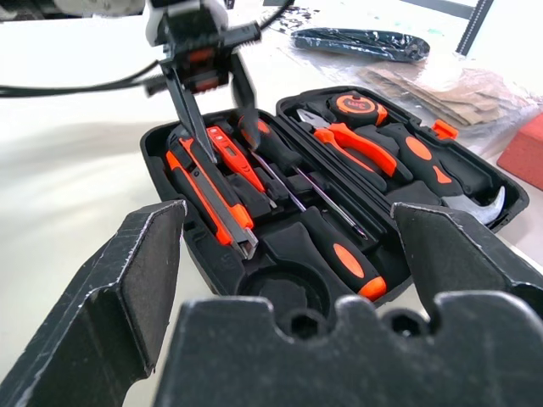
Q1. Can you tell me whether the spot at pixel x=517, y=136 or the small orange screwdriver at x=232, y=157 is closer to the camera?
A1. The small orange screwdriver at x=232, y=157 is nearer.

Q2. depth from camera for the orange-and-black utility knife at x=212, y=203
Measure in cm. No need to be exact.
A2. Close to 26 cm.

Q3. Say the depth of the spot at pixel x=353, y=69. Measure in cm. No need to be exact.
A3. The spot at pixel x=353, y=69 sits about 54 cm away.

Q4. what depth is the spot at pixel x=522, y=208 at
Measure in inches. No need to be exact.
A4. The camera is 11 in from the spot at pixel x=522, y=208.

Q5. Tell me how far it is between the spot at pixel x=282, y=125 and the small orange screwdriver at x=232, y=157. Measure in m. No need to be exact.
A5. Close to 0.07 m.

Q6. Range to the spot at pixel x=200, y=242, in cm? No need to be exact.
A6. 24 cm, roughly.

